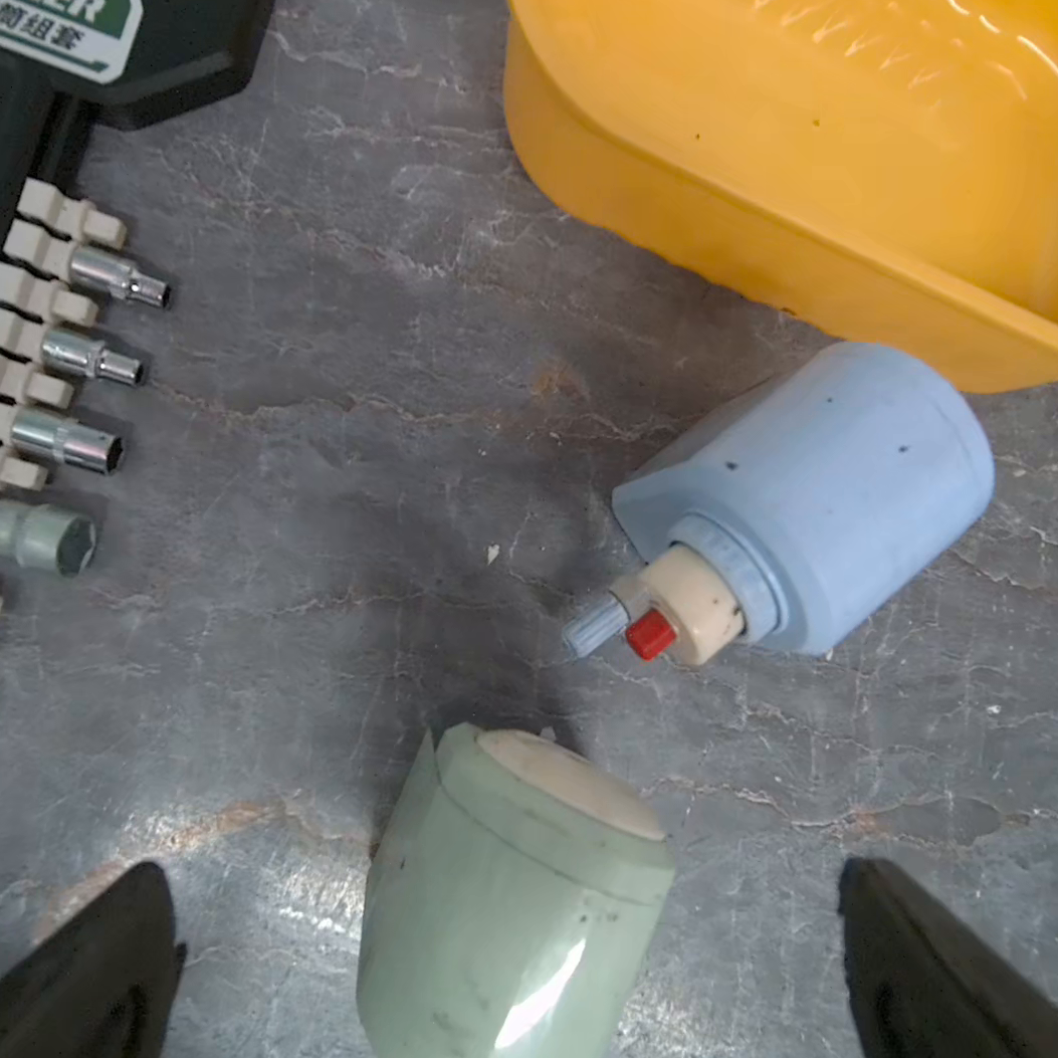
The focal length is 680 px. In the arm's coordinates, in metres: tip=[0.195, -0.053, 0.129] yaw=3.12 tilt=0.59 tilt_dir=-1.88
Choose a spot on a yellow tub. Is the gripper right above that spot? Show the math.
Yellow tub: at (963, 144)
Spot straight below the gripper: (456, 805)
Gap right in the picture ~ 0.205 m
Gap up in the picture ~ 0.202 m
Picture right, in the arm's axes = (cos(yaw), sin(yaw)) = (cos(3.12), sin(3.12)) = (-1.000, 0.022)
Picture up, in the arm's axes = (-sin(yaw), cos(yaw)) = (-0.022, -1.000)
Move = gap right * picture right + gap up * picture up = 0.205 * (-1.000, 0.022) + 0.202 * (-0.022, -1.000) = (-0.209, -0.197) m
New position = tip + move = (0.195, -0.053) + (-0.209, -0.197) = (-0.014, -0.250) m
Distance to move = sqrt((-0.209)**2 + (-0.197)**2) = 0.287 m
Lined up (within 0.02 m)? 0.287 >= 0.02, so no
